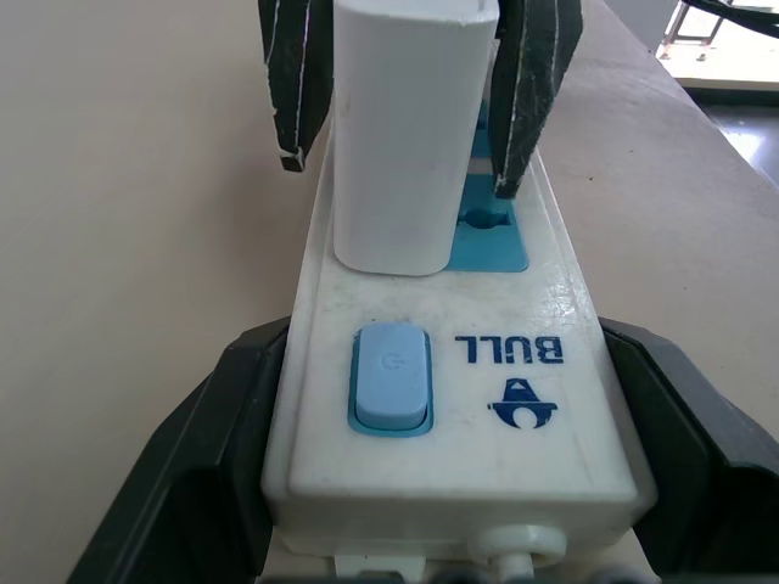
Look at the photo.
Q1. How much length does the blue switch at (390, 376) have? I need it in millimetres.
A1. 19 mm

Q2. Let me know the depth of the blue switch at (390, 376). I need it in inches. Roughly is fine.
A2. 3 in

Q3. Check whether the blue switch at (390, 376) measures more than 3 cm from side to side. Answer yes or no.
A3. no

